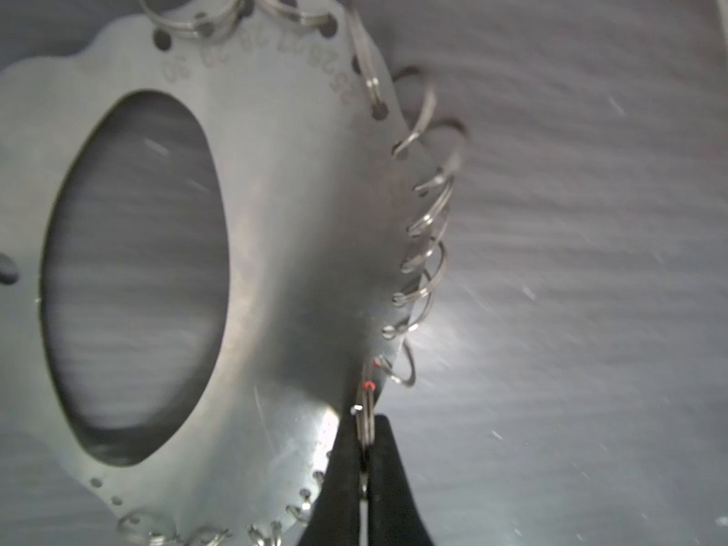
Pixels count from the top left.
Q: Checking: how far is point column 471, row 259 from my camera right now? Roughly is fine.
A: It's roughly 107 mm from the lens.
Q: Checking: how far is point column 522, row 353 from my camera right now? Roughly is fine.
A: It's roughly 129 mm from the lens.
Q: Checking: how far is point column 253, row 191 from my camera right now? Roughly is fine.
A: It's roughly 85 mm from the lens.
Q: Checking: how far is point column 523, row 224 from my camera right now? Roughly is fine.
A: It's roughly 105 mm from the lens.
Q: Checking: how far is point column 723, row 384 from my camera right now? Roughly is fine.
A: It's roughly 162 mm from the lens.
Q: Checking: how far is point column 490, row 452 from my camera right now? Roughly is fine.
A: It's roughly 151 mm from the lens.
